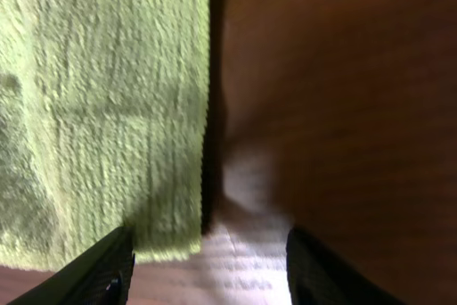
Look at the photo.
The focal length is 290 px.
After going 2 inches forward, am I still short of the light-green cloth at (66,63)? No
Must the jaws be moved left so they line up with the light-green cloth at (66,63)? Yes
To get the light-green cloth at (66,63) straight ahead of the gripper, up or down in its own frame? Up
